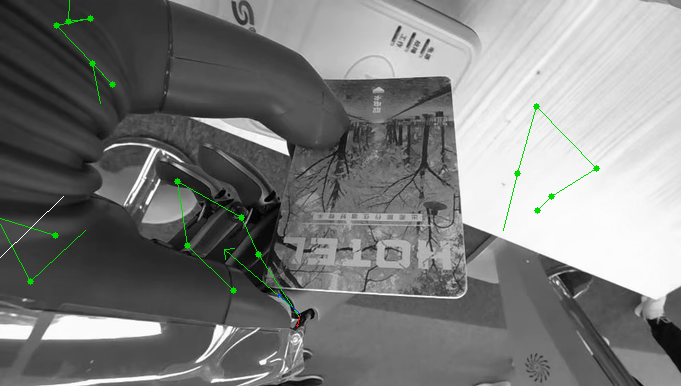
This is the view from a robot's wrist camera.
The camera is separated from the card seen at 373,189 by 0.119 meters.
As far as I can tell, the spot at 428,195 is 0.114 meters from the camera.
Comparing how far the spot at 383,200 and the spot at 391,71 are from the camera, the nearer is the spot at 383,200.
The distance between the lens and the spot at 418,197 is 0.115 meters.
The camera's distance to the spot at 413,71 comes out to 0.171 meters.
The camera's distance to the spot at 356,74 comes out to 0.172 meters.
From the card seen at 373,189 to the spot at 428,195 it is 0.018 meters.
